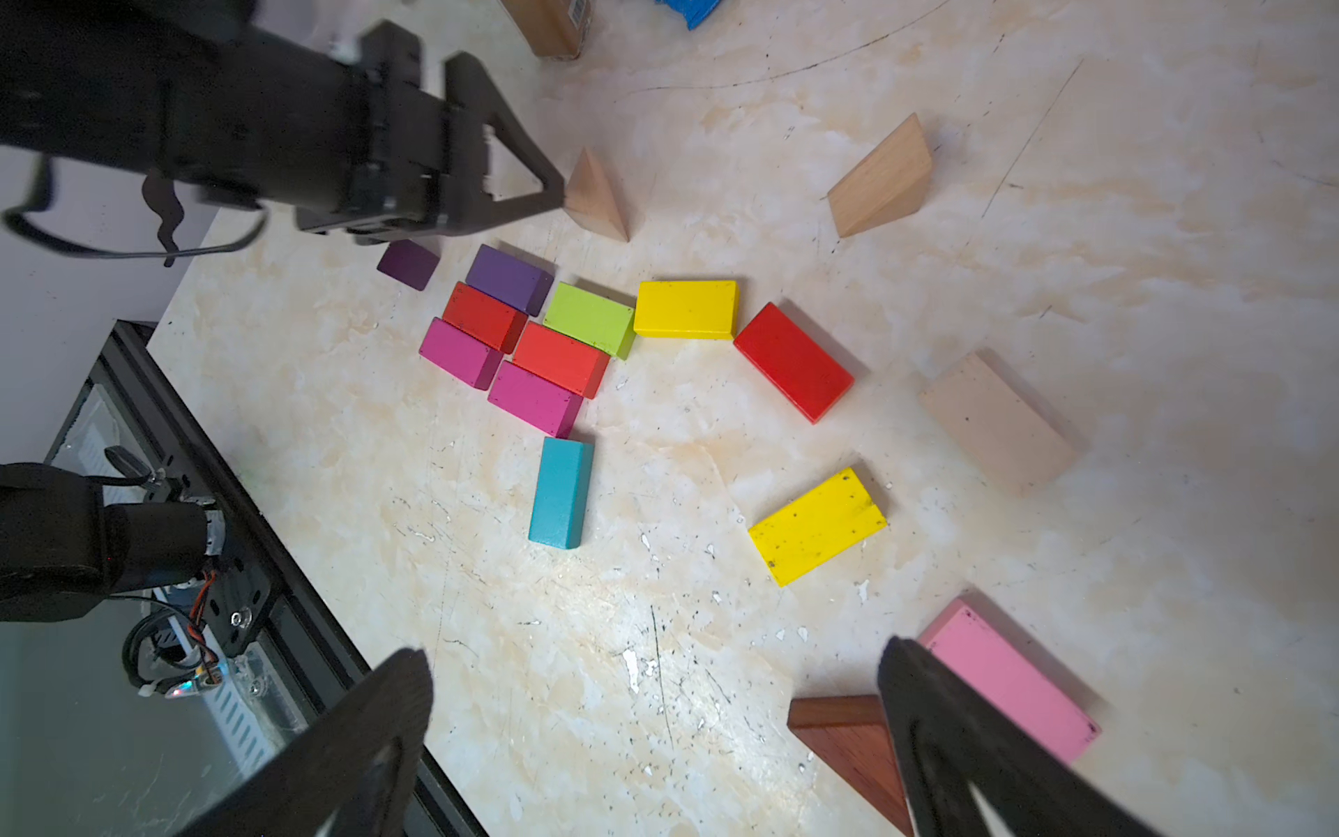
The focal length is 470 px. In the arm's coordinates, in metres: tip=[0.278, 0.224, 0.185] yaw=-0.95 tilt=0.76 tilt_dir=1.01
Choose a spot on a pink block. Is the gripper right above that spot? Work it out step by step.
Pink block: pixel (959, 637)
Where the gripper would land: (763, 575)
Offset right in the image ≈ 0.087 m
Offset up in the image ≈ -0.019 m
Image right, in the arm's axes = (cos(yaw), sin(yaw)) = (cos(-0.95), sin(-0.95)) = (0.582, -0.813)
Image up, in the arm's axes = (-sin(yaw), cos(yaw)) = (0.813, 0.582)
Move = offset right × image right + offset up × image up = 0.087 × (0.582, -0.813) + (-0.019) × (0.813, 0.582) = (0.035, -0.082) m
Goal = tip + move = (0.278, 0.224) + (0.035, -0.082) = (0.313, 0.142) m
Distance to move = √(0.035² + (-0.082)²) = 0.089 m
Lined up (within 0.02 m)? 0.089 ≥ 0.02, so no
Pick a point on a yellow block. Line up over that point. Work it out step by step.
Yellow block: pixel (834, 515)
Where the gripper would land: (763, 575)
Offset right in the image ≈ 0.038 m
Offset up in the image ≈ 0.029 m
Image right, in the arm's axes = (cos(yaw), sin(yaw)) = (cos(-0.95), sin(-0.95)) = (0.582, -0.813)
Image up, in the arm's axes = (-sin(yaw), cos(yaw)) = (0.813, 0.582)
Move = offset right × image right + offset up × image up = 0.038 × (0.582, -0.813) + 0.029 × (0.813, 0.582) = (0.046, -0.014) m
Goal = tip + move = (0.278, 0.224) + (0.046, -0.014) = (0.324, 0.210) m
Distance to move = √(0.046² + (-0.014)²) = 0.048 m
Lined up before the move (within 0.02 m)? 0.048 ≥ 0.02, so no
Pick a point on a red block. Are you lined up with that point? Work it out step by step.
Red block: pixel (811, 379)
Where the gripper would land: (763, 575)
Offset right in the image ≈ 0.031 m
Offset up in the image ≈ 0.096 m
Image right, in the arm's axes = (cos(yaw), sin(yaw)) = (cos(-0.95), sin(-0.95)) = (0.582, -0.813)
Image up, in the arm's axes = (-sin(yaw), cos(yaw)) = (0.813, 0.582)
Move = offset right × image right + offset up × image up = 0.031 × (0.582, -0.813) + 0.096 × (0.813, 0.582) = (0.096, 0.031) m
Goal = tip + move = (0.278, 0.224) + (0.096, 0.031) = (0.374, 0.255) m
Distance to move = √(0.096² + 0.031²) = 0.101 m
Lined up (within 0.02 m)? 0.101 ≥ 0.02, so no
